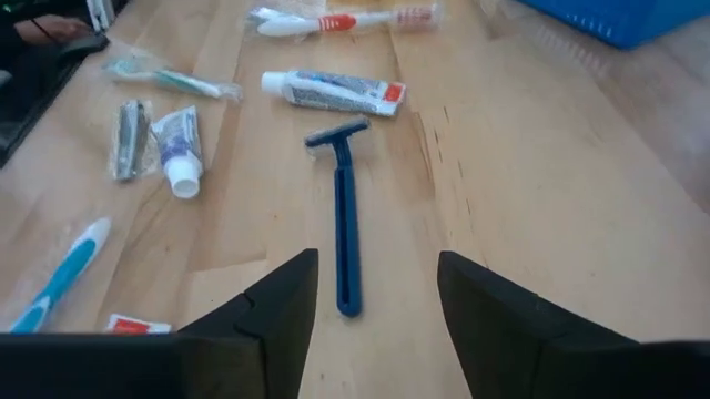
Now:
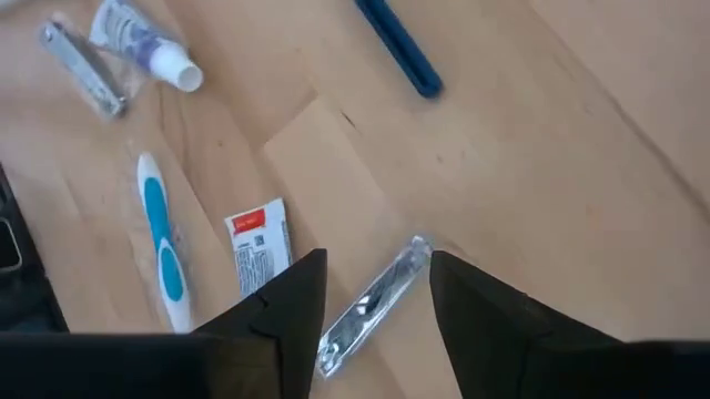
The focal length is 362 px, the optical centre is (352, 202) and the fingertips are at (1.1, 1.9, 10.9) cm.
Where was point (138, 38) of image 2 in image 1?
[176, 142]
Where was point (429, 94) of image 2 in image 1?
[345, 311]
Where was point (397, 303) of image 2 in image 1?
out of view
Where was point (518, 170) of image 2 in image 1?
out of view
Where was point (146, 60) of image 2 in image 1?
[167, 159]
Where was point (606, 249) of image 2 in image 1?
out of view
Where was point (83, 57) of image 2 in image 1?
[136, 132]
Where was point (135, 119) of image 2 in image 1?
[128, 191]
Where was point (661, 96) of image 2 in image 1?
out of view
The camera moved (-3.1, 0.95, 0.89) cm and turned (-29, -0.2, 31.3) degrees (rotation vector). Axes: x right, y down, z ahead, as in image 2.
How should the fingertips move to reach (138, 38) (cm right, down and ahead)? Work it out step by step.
Match in image 1: (176, 142)
Lens distortion: small
Corrected for the turn = (176, 142) rotated by (29, 0.2, -31.3) degrees = (90, 59)
Shift in x = 90 - 138 = -48 px
Pixels from centre = 90 - 352 = -262 px
Depth = (focal length * move right - pixels from centre * move ahead) / shift = (362 * (-3.1) - (-262) * 0.89) / (-48) = (-1122.2 - (-233.18)) / (-48) = -889.02 / (-48) = 18.5 cm
Right of the camera: about -11.1 cm
Down from the camera: about -8.5 cm
Offset = (right, down, depth) - fingertips = (-11.1, -8.5, 18.5) - (1.1, 1.9, 10.9) = (-12.2, -10.4, 7.6) cm
Between the fingers? no
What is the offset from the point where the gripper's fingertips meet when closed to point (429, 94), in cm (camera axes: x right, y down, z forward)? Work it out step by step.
Match in image 1: (345, 311)
Lens distortion: small
Corrected for the turn = (345, 311) rotated by (29, 0.2, -31.3) degrees = (354, 120)
Shift in x = 354 - 429 = -75 px
Pixels from centre = 354 - 352 = 2 px
Depth = (focal length * move right - pixels from centre * move ahead) / shift = (362 * (-3.1) - 2 * 0.89) / (-75) = (-1122.2 - 1.78) / (-75) = -1123.98 / (-75) = 15.0 cm
Right of the camera = (x - centre x) * depth / focal length = (429 - 352) * 15.0 / 362 = 3.2 cm
Down from the camera = (y - centre y) * depth / focal length = (94 - 202) * 15.0 / 362 = -4.5 cm
Offset = (right, down, depth) - fingertips = (3.2, -4.5, 15.0) - (1.1, 1.9, 10.9) = (2.1, -6.4, 4.1) cm
Between the fingers? no
